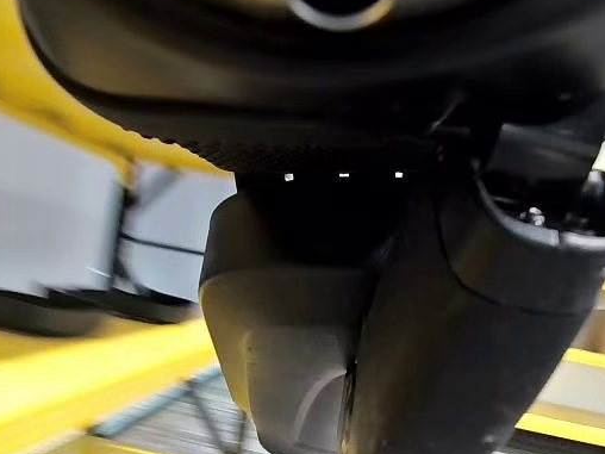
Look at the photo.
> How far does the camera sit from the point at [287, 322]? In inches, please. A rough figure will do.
4 inches
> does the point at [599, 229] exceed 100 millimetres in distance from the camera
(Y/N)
N
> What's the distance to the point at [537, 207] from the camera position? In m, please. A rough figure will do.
0.06 metres
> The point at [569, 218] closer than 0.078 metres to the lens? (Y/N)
Y
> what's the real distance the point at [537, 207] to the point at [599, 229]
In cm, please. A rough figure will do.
1 centimetre
